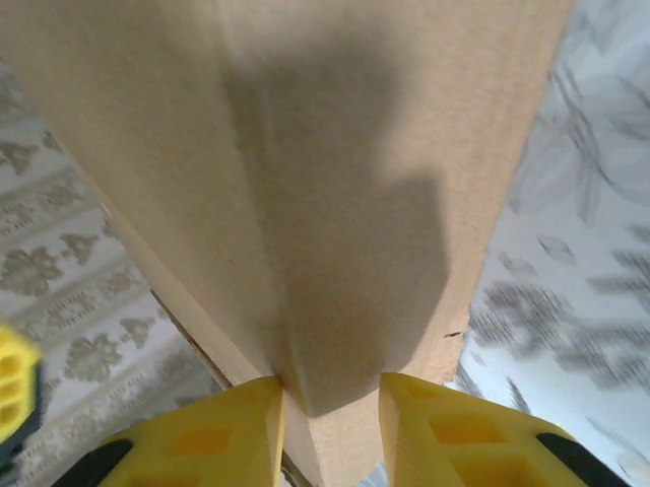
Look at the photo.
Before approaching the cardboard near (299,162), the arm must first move 0.5 centimetres to the left and 6.1 centimetres up.
